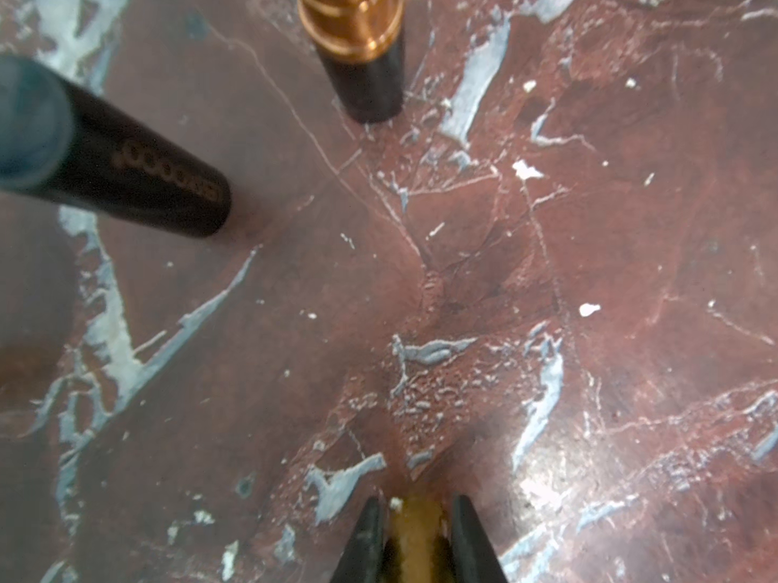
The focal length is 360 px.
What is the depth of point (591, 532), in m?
0.103
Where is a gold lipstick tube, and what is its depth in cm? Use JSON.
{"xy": [351, 19], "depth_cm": 6.4}
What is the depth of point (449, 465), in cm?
10.3
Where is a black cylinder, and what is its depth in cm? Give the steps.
Pixel: (40, 137)
Edge pixels: (62, 203), (116, 109)
Apparent size = √((116 - 62)² + (203 - 109)²) = 108 px
Actual size ≈ 1.8 cm
Distance = focal length · actual size / apparent size = 360 · 1.8 / 108 = 6.0 cm
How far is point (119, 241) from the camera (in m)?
0.103
